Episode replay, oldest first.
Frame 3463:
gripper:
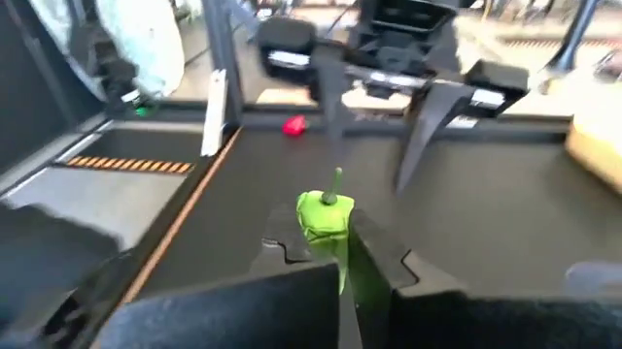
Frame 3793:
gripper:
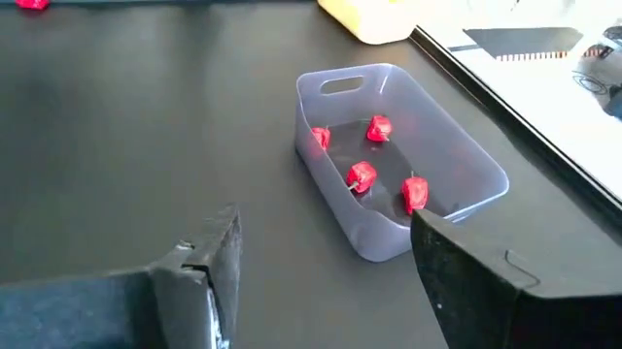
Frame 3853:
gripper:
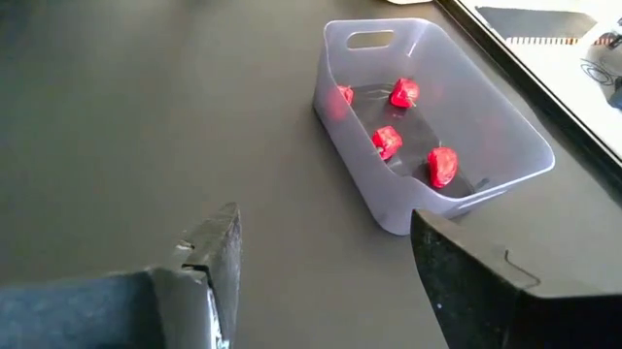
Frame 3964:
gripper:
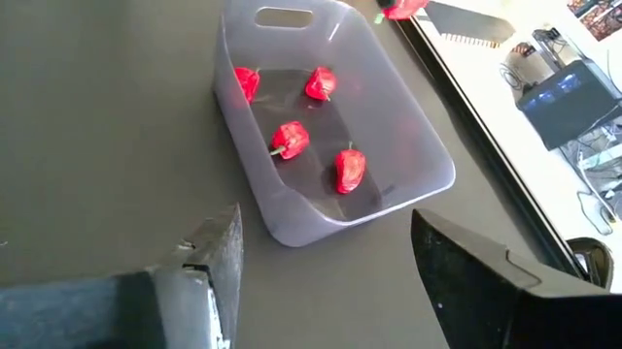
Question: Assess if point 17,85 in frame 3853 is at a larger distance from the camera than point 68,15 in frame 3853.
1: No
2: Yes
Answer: 1

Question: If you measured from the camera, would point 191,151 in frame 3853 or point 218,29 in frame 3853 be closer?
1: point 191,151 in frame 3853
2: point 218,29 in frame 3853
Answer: 1

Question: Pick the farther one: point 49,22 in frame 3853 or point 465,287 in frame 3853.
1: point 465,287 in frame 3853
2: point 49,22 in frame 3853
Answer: 2

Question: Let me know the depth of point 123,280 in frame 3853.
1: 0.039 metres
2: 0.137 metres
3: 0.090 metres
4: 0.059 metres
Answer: 1

